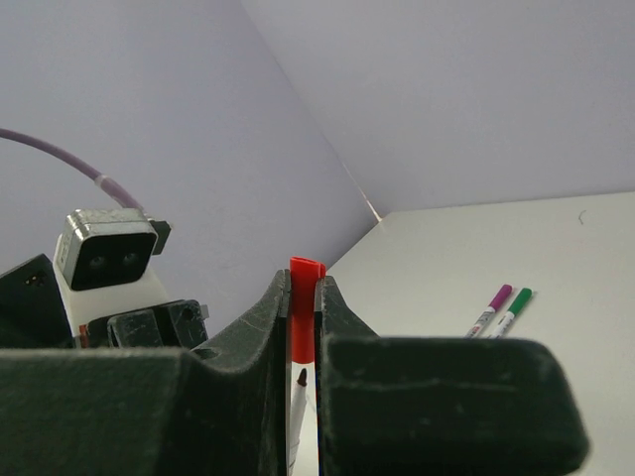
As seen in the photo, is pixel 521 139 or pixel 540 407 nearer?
pixel 540 407

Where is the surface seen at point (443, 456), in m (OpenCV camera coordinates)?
(0.009, 0.017, 0.029)

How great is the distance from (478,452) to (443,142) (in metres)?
0.737

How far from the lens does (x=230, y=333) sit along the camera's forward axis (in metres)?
0.089

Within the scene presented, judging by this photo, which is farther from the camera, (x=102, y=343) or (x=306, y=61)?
(x=306, y=61)

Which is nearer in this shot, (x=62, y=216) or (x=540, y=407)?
(x=540, y=407)

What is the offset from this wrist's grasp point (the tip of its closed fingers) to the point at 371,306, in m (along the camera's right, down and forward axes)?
(0.081, 0.103, 0.505)

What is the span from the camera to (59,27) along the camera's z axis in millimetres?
683

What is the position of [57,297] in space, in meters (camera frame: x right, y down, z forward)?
(-0.177, 0.041, 0.255)

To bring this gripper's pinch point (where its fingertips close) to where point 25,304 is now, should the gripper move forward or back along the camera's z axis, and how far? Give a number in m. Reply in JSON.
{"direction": "forward", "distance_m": 0.090}

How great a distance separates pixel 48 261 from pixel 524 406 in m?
0.312

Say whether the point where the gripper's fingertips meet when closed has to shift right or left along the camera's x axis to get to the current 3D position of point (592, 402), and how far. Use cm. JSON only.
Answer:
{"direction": "right", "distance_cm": 23.2}

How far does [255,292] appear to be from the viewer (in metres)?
0.863

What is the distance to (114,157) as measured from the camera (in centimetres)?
72.7

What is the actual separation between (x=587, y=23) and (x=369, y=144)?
0.463 meters

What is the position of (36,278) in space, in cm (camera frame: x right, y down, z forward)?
(-18.6, 2.8, 24.8)

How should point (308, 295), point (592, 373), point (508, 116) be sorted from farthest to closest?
point (508, 116), point (592, 373), point (308, 295)

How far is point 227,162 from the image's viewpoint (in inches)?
32.79

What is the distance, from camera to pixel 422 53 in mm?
622

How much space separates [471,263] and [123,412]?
61.8 cm

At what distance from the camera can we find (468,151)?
2.247ft

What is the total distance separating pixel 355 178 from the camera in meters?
0.979

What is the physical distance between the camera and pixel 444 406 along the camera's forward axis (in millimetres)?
31

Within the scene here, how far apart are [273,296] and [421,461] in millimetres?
92

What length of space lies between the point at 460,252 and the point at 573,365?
11.53 inches

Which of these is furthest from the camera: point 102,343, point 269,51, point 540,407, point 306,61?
point 269,51

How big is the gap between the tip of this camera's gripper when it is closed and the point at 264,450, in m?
0.077
